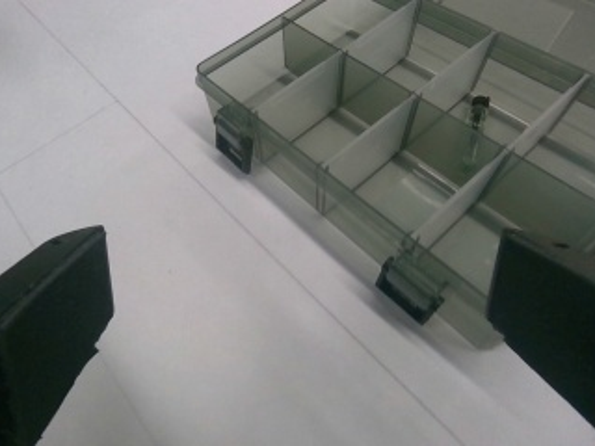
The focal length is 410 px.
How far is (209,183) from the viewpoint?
0.743 ft

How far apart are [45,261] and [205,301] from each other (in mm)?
125

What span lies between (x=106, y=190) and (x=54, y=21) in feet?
0.620

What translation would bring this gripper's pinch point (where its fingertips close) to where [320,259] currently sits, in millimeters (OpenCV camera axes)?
(12, 12, 89)

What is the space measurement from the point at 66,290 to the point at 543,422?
0.180m

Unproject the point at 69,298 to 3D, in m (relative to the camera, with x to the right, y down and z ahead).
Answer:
(-0.043, 0.014, 0.072)

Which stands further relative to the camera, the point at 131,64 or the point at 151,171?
the point at 131,64

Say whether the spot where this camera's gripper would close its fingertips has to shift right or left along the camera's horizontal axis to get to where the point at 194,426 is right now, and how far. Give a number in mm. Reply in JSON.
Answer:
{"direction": "left", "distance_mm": 42}

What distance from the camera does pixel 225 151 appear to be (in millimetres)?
228

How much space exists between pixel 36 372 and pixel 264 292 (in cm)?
13.5

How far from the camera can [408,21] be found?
0.802ft

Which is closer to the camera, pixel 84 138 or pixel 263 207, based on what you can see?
pixel 263 207

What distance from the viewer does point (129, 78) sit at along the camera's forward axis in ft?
0.894

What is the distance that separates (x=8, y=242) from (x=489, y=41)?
11.08 inches

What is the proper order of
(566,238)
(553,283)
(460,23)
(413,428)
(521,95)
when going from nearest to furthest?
1. (553,283)
2. (413,428)
3. (566,238)
4. (460,23)
5. (521,95)

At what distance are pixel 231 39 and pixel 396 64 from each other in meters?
0.118

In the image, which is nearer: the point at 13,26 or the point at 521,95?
the point at 521,95

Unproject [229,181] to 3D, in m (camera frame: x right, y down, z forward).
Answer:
(-0.039, -0.024, 0.227)

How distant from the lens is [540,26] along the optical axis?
284mm

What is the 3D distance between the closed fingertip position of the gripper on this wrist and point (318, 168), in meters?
0.072

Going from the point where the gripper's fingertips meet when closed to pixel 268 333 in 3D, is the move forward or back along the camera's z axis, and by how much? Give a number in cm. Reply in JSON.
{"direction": "forward", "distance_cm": 7.1}

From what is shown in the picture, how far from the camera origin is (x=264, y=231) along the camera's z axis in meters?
0.210

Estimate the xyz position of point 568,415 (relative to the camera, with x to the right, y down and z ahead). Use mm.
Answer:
(105, 75, 167)

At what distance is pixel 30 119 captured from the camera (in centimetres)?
25.6

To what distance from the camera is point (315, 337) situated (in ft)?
0.601

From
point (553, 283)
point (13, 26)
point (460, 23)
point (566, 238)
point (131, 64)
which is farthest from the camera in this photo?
point (13, 26)

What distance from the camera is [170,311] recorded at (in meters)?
0.190
